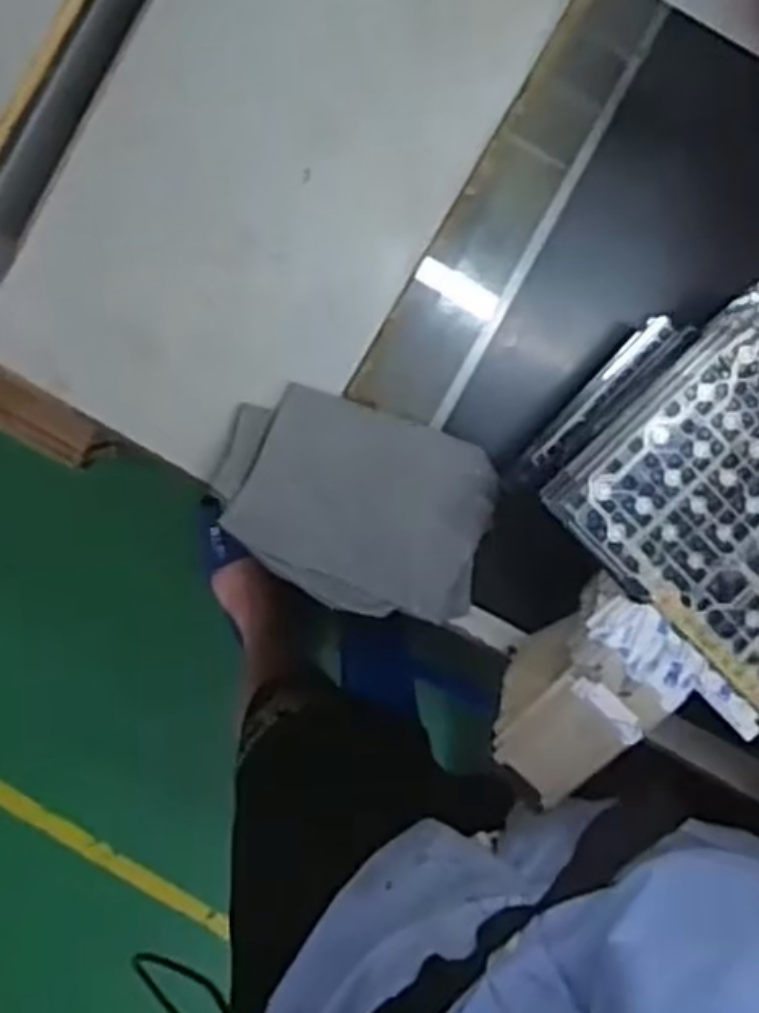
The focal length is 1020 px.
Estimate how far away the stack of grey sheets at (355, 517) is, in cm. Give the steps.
Endpoints: (217, 469), (475, 555)
True span ≈ 15.7 cm
Span in the image = sqrt((475 - 217)^2 + (555 - 469)^2) = 272 px
Depth = focal length * true span / span in the image = 1020 * 15.7 / 272 = 58.9 cm
